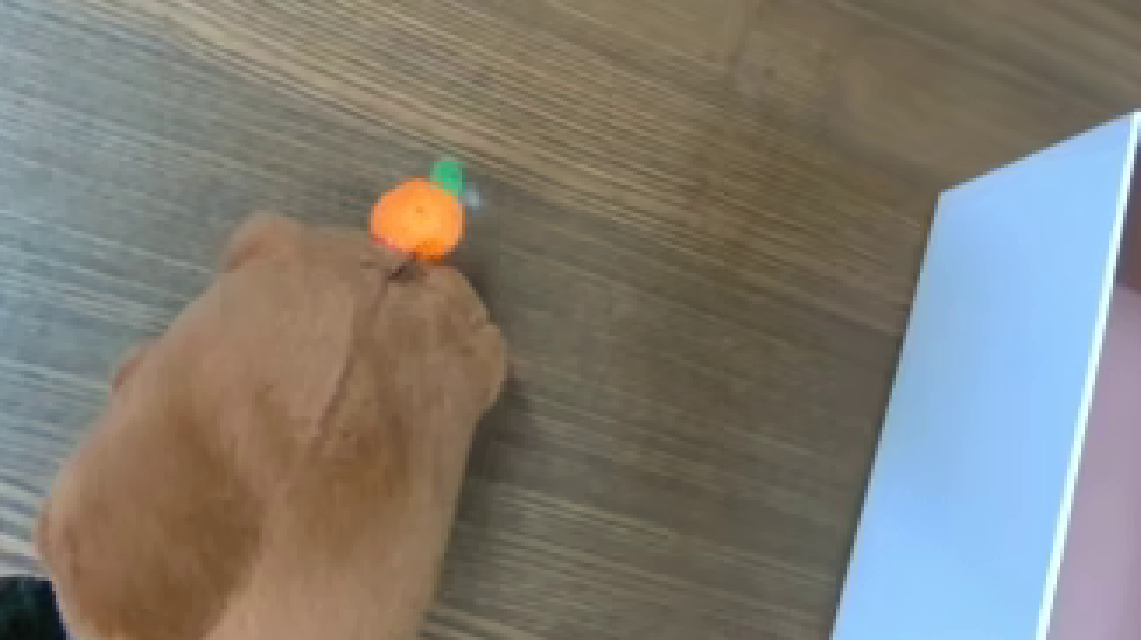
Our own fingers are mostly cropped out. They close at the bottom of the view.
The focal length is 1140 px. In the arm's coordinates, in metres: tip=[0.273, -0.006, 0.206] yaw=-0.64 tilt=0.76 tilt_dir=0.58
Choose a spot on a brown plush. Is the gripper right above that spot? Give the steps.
Brown plush: at (243, 526)
Spot straight below the gripper: (383, 568)
Offset right in the image ≈ -0.027 m
Offset up in the image ≈ 0.008 m
Image right, in the arm's axes = (cos(yaw), sin(yaw)) = (cos(-0.64), sin(-0.64)) = (0.802, -0.597)
Image up, in the arm's axes = (-sin(yaw), cos(yaw)) = (0.597, 0.802)
Move = offset right × image right + offset up × image up = -0.027 × (0.802, -0.597) + 0.008 × (0.597, 0.802) = (-0.017, 0.023) m
Goal = tip + move = (0.273, -0.006) + (-0.017, 0.023) = (0.256, 0.017) m
Distance to move = √((-0.017)² + 0.023²) = 0.029 m
Lined up (within 0.02 m)? 0.029 ≥ 0.02, so no
